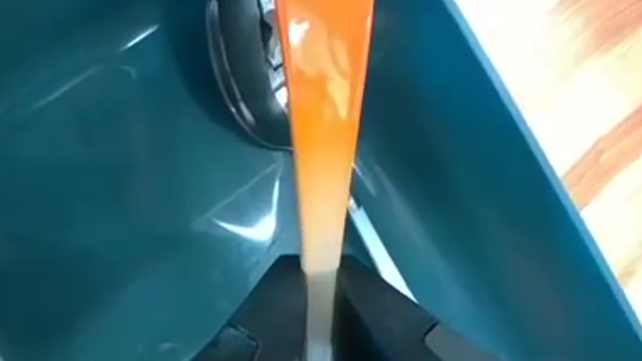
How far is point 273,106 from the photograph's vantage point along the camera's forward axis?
0.467 feet

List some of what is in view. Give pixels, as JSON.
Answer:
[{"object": "orange-handled spoon", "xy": [323, 81]}]

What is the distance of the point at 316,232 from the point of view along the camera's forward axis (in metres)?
0.10

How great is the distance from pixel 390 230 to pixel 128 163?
7.9 centimetres

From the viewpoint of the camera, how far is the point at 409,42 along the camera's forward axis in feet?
0.49

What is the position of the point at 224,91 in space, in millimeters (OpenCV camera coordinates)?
(-25, -23, 141)

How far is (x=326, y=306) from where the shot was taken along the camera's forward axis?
91 millimetres

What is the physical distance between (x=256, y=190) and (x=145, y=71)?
4.2 centimetres

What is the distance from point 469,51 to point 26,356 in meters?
0.13

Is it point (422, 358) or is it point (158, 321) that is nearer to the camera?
point (422, 358)

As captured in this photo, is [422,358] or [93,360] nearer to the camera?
[422,358]

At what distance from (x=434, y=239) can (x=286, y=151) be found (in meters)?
0.05

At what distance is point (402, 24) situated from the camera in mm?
147

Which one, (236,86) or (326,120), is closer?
(326,120)

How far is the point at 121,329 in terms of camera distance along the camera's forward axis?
0.13 metres

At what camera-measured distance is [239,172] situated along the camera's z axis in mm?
145

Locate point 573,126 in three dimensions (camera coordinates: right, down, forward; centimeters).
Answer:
(9.1, -1.9, 20.8)

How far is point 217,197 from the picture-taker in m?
0.14
